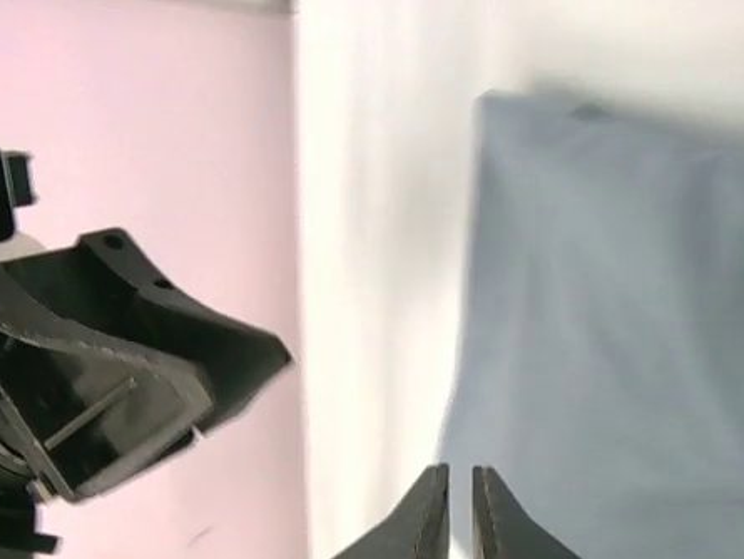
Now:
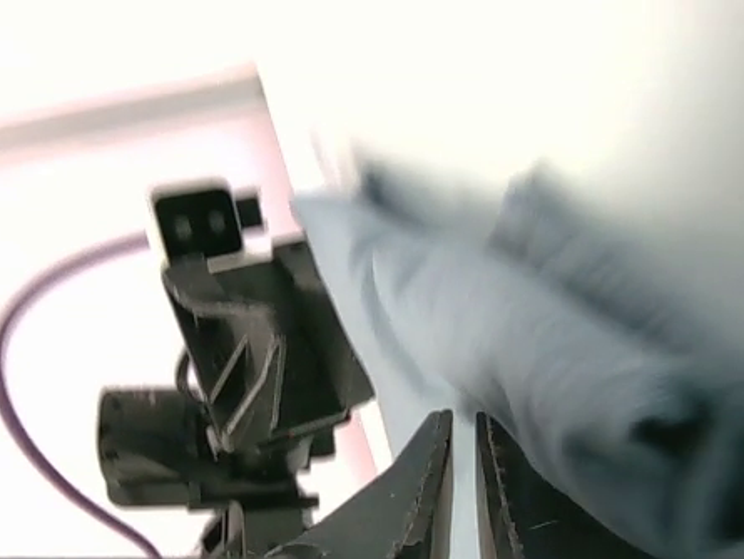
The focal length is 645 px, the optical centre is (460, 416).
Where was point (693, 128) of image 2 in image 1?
out of view
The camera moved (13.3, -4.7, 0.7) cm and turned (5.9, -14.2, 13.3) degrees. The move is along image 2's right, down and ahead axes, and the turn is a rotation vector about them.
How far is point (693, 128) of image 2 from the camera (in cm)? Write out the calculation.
In image 1: out of view, so can't triangulate
Depth ≈ 10.3 cm
